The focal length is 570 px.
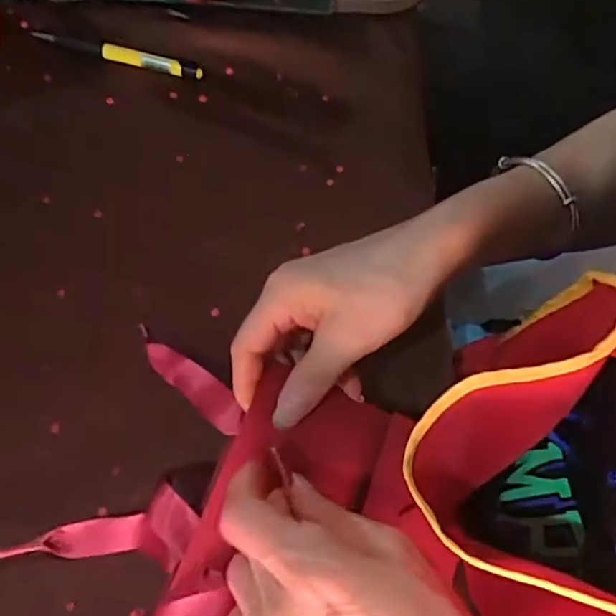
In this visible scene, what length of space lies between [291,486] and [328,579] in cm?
6.1

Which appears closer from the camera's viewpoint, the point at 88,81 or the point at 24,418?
the point at 24,418

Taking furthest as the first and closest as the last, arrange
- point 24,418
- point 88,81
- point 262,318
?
1. point 88,81
2. point 24,418
3. point 262,318

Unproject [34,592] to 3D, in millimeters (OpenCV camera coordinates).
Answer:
(-142, 147, 300)

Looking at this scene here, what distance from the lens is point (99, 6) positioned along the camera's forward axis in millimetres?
433

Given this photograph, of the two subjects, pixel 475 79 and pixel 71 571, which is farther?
pixel 475 79

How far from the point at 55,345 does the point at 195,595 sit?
175 mm

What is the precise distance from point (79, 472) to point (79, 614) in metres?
0.071

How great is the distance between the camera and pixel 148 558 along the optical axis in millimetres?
307

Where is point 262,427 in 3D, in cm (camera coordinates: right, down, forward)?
(-2.1, 5.6, 27.3)

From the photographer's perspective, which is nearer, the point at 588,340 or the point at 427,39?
the point at 588,340

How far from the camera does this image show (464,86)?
0.588 meters

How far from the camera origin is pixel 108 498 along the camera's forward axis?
12.65 inches

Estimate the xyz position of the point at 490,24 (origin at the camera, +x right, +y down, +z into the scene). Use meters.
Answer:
(0.168, -0.261, 0.524)

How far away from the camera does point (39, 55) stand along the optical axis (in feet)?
1.380

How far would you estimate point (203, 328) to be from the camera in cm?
36.0

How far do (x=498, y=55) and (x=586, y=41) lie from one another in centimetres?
7.8

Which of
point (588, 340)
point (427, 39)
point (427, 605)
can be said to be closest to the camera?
point (427, 605)

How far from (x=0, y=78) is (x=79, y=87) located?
2.24 inches

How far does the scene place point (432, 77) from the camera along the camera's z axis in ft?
1.901

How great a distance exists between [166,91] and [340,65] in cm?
13.0

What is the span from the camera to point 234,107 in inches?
16.35

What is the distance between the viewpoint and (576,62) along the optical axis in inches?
21.51
